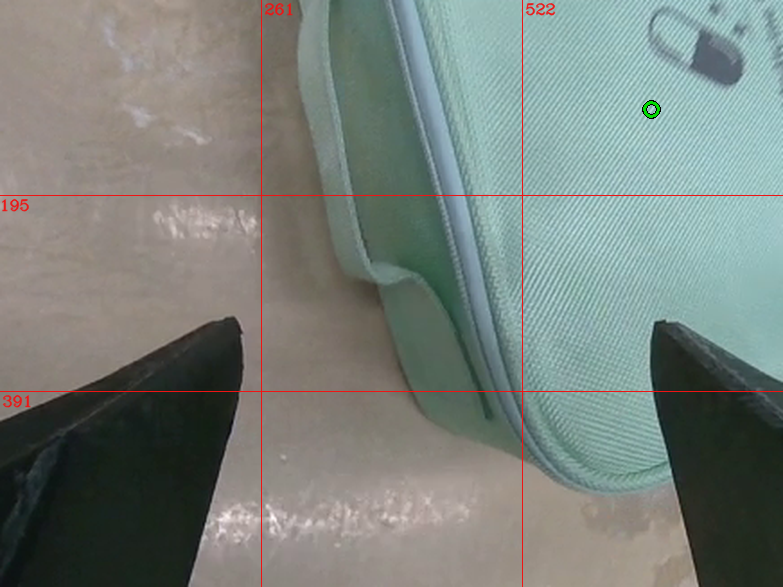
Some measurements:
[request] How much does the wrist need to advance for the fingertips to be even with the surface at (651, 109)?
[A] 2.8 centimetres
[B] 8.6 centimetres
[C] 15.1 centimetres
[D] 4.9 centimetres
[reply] [B] 8.6 centimetres
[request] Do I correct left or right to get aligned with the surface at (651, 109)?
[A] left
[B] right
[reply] [B] right
